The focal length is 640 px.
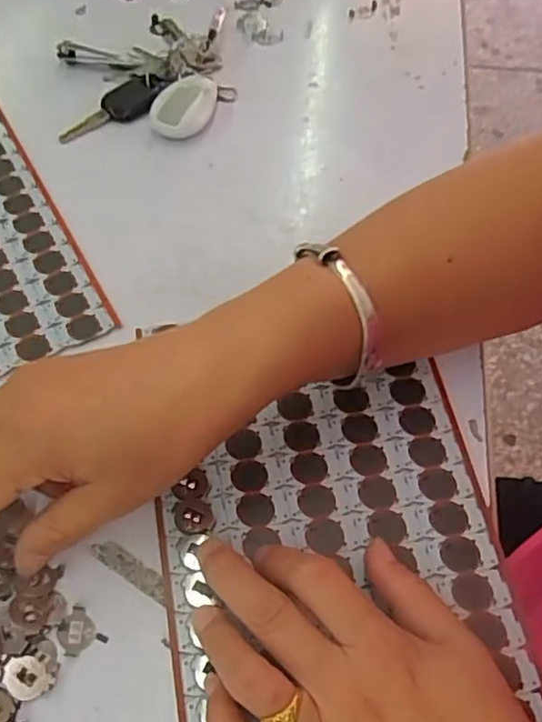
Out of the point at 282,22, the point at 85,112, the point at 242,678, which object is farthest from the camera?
the point at 282,22

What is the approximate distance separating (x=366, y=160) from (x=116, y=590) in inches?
12.45

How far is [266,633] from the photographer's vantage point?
0.767 ft

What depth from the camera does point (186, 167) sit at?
0.438 metres

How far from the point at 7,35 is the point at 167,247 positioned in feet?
0.815

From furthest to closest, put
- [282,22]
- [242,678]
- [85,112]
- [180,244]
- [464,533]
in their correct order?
[282,22] > [85,112] > [180,244] > [464,533] > [242,678]

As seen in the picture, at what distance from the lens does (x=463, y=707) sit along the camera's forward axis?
21.8cm

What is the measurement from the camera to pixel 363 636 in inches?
9.05

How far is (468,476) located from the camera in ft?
1.046

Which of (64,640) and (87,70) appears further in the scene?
(87,70)

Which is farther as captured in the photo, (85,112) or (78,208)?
(85,112)

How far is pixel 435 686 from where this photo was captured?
0.221 metres

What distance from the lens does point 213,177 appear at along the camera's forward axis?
0.433 m

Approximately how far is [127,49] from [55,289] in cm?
22.2

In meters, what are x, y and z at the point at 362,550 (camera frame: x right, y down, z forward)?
(0.043, 0.090, 0.293)

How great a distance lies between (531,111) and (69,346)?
1.687 m

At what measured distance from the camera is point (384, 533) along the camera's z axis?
29.9cm

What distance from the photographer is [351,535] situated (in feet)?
0.974

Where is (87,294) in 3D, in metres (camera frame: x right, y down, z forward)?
(-0.106, -0.037, 0.371)

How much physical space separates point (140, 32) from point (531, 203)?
1.158ft

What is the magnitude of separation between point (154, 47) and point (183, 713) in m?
0.454

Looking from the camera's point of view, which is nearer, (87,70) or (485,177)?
(485,177)

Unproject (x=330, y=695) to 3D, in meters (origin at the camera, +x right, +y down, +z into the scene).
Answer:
(0.022, 0.123, 0.220)
